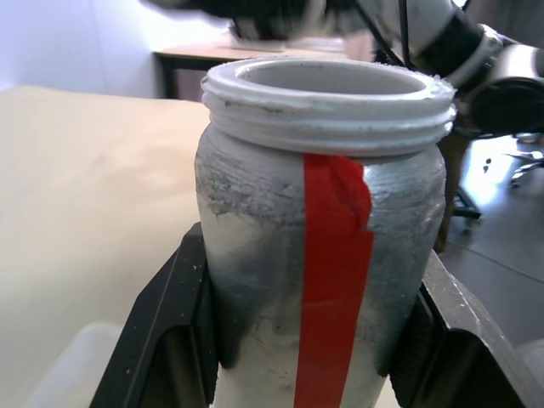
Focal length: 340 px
How far from point (391, 215) is point (527, 76)? [centimetres] Reply in plain English.
Answer:
approx 29.1 centimetres
Which one is closer up, point (101, 95) or point (517, 125)? Reply in plain English.
Answer:
Point (517, 125).
Estimate depth: point (527, 76). [centimetres] Reply in plain English.
Answer:
Roughly 25.9 centimetres from the viewpoint.
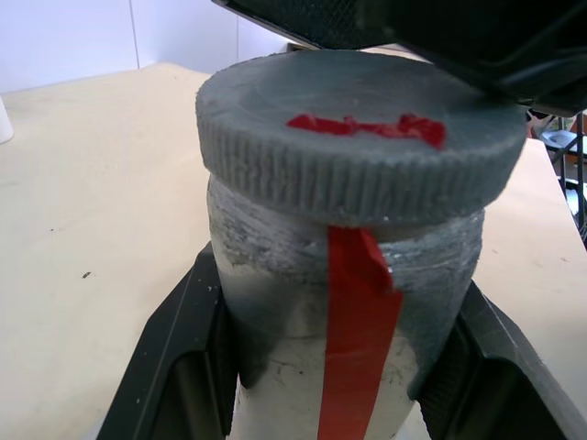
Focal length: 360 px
How far from point (482, 303) is the jar at (313, 385)? [centimetres] Reply in plain English.
Answer:
approx 3.4 centimetres
Which one is closer up, the jar at (313, 385) or point (105, 274)? Reply in plain English.
Answer:
The jar at (313, 385).
Estimate depth: point (193, 296). [centimetres] Reply in plain English.
Answer:
Roughly 6.6 centimetres from the viewpoint.
